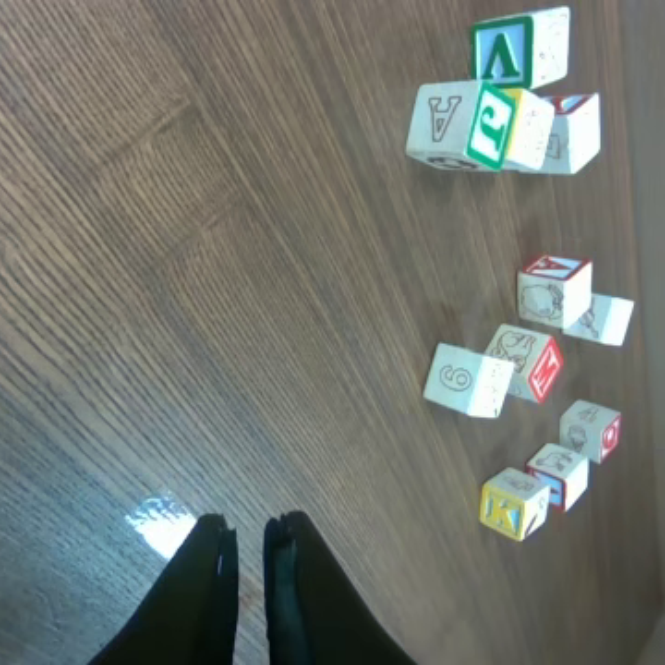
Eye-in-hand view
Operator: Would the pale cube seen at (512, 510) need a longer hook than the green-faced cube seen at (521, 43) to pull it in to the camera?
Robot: Yes
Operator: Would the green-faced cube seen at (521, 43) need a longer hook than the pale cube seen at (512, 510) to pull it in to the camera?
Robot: No
